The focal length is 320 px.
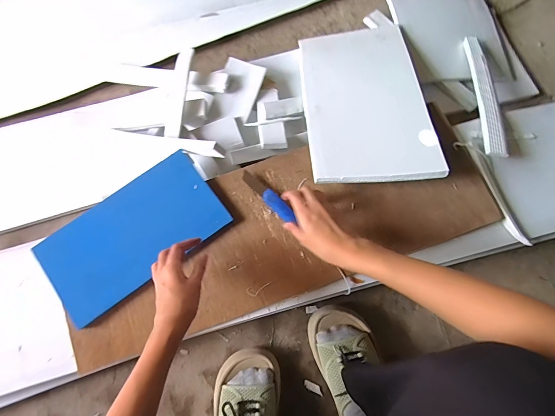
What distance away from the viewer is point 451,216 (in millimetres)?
542

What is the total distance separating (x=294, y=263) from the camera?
513mm

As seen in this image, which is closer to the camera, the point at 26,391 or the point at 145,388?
the point at 145,388

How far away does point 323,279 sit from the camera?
50.9 cm

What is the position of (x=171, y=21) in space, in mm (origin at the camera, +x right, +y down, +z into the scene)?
(-231, -403, 675)

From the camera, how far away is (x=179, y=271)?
1.292 feet

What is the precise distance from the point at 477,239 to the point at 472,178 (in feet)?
0.334

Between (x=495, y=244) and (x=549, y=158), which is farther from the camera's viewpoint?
(x=549, y=158)

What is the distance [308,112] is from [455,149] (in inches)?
10.05

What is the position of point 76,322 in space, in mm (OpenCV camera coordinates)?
(-301, 171, 455)

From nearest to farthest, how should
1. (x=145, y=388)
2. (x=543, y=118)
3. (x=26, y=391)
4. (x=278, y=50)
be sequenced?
1. (x=145, y=388)
2. (x=26, y=391)
3. (x=543, y=118)
4. (x=278, y=50)

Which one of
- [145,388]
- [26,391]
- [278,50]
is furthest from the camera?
[278,50]

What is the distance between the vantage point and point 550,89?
0.716 metres

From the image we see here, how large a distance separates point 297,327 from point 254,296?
12.3cm

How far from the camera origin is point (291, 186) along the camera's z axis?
539 millimetres

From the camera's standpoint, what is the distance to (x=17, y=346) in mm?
468

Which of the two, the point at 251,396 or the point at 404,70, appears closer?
the point at 251,396

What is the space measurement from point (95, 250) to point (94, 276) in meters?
0.041

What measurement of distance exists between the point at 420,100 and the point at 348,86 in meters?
0.128

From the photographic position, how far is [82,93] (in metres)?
0.662

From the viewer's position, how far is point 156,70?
0.629 metres

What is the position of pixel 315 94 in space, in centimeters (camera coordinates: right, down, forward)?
(6.8, -21.0, 60.4)

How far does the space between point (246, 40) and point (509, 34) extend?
1.924ft
